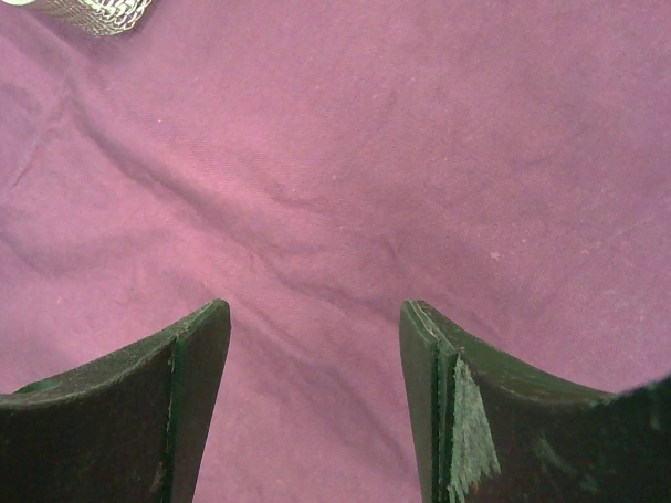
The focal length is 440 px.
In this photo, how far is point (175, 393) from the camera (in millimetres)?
95

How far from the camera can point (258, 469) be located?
0.261m

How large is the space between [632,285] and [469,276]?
0.079 m

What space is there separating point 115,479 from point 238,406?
0.205m

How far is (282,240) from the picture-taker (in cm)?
25.4

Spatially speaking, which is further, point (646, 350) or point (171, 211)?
point (171, 211)

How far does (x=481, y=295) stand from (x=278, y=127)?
0.149 meters

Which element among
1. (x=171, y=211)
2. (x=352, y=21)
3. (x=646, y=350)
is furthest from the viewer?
(x=171, y=211)

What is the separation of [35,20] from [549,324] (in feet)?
1.222

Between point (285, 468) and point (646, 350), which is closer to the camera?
point (646, 350)

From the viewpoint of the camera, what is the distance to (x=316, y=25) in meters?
0.249

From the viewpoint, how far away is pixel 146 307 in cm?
27.7

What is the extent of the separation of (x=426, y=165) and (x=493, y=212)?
4.4 centimetres

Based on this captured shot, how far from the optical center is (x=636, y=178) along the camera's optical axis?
212mm

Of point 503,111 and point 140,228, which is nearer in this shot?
point 503,111

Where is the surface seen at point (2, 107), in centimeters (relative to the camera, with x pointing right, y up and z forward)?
(-23.1, 10.0, 30.1)

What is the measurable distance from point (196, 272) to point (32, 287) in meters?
0.128

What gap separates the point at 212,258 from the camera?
10.46 inches

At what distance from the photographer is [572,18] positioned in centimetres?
21.8

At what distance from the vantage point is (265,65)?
0.841 ft

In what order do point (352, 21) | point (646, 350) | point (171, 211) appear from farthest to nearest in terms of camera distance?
point (171, 211) → point (352, 21) → point (646, 350)

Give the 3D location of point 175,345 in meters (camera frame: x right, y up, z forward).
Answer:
(-0.036, -0.021, 0.097)

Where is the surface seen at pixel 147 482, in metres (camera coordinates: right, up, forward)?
(-0.035, -0.043, 0.080)
